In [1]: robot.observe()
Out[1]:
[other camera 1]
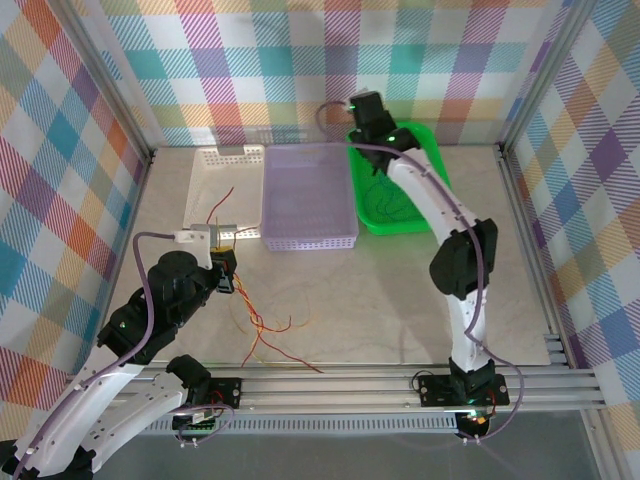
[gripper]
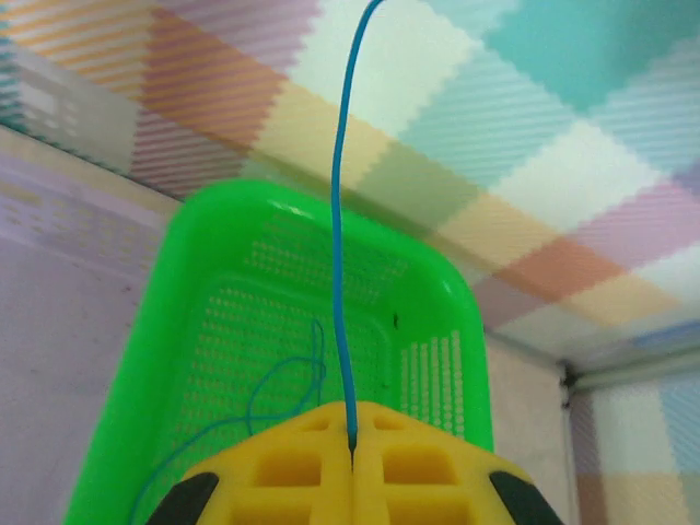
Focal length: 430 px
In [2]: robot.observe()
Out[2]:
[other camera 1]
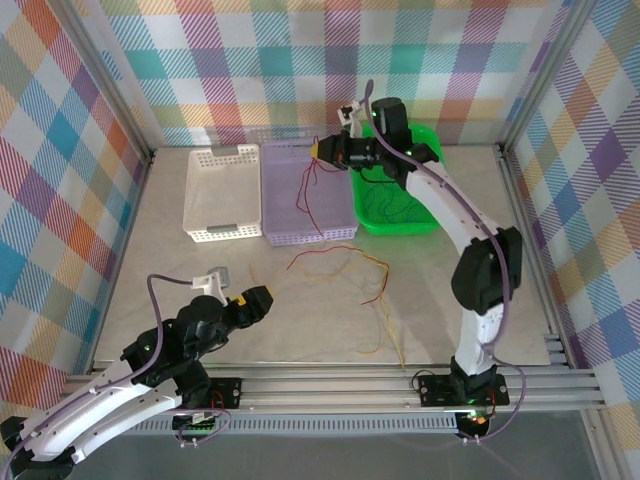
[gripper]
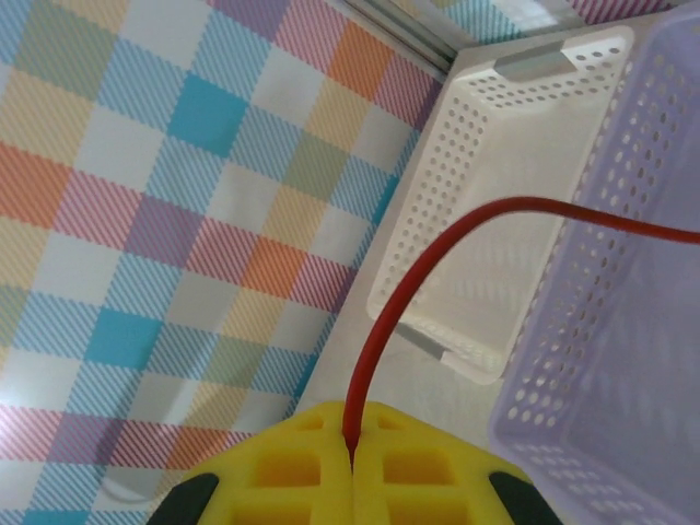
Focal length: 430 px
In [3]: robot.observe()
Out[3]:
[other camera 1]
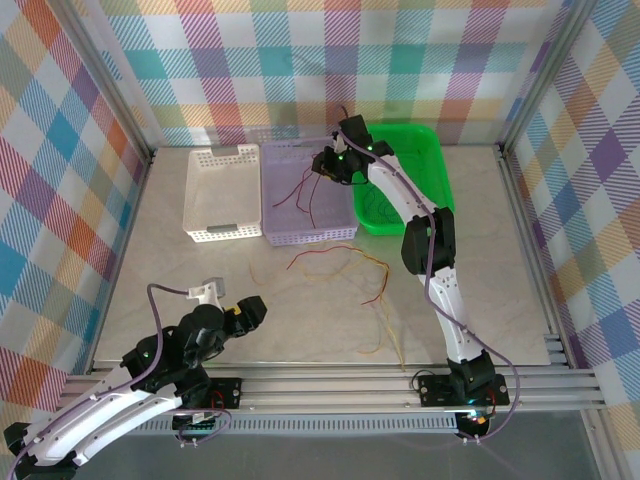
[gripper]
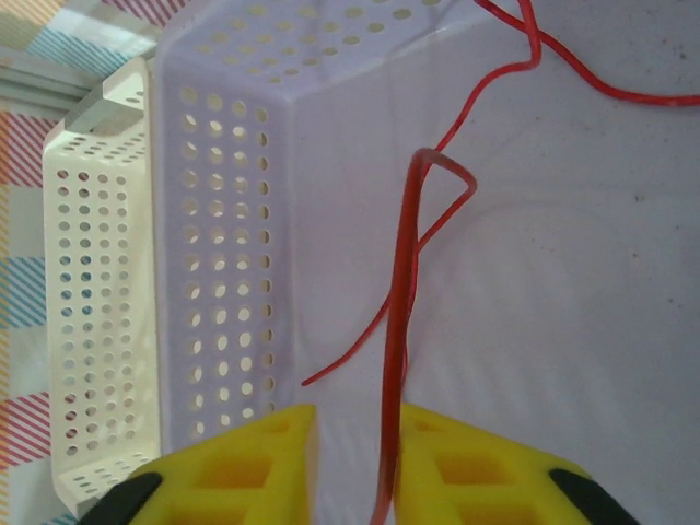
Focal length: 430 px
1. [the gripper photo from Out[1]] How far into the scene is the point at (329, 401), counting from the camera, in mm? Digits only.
374
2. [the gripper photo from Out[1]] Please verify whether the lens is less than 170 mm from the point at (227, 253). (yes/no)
no
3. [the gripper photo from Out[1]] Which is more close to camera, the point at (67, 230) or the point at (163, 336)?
point at (163, 336)
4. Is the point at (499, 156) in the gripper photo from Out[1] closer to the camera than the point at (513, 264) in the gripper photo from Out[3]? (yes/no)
no
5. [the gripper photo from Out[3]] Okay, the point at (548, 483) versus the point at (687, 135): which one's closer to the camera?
point at (548, 483)
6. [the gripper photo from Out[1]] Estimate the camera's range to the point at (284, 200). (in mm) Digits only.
325
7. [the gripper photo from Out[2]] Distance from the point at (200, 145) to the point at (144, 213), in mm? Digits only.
123
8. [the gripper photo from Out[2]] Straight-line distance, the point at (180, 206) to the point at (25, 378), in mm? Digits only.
321
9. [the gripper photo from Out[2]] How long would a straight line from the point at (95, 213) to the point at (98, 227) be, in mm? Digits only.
20
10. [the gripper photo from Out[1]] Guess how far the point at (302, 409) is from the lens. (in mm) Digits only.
359
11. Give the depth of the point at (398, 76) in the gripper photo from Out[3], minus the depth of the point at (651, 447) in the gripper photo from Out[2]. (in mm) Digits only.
-90
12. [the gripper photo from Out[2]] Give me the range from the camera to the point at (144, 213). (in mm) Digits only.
595
